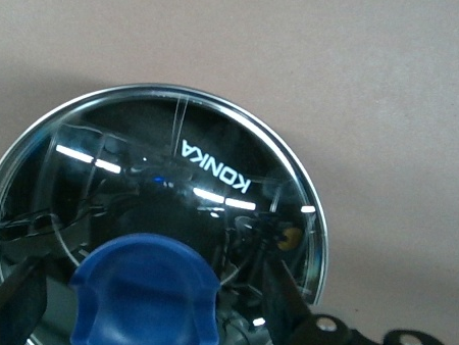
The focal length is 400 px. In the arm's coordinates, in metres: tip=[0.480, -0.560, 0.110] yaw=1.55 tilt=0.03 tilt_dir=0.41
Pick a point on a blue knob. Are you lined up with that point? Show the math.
Blue knob: at (144, 302)
Where the gripper would land: (154, 284)
Error right in the image ≈ -0.003 m
Error up in the image ≈ 0.000 m
Image right, in the arm's axes = (cos(yaw), sin(yaw)) = (cos(1.55), sin(1.55)) = (0.021, 1.000)
Image up, in the arm's axes = (-sin(yaw), cos(yaw)) = (-1.000, 0.021)
Move = error right × image right + error up × image up = -0.003 × (0.021, 1.000) + 0.000 × (-1.000, 0.021) = (0.000, -0.003) m
Goal = tip + move = (0.480, -0.560) + (0.000, -0.003) = (0.480, -0.563) m
Distance to move = √(0.000² + (-0.003)²) = 0.003 m
Lined up (within 0.02 m)? 0.003 < 0.02, so yes
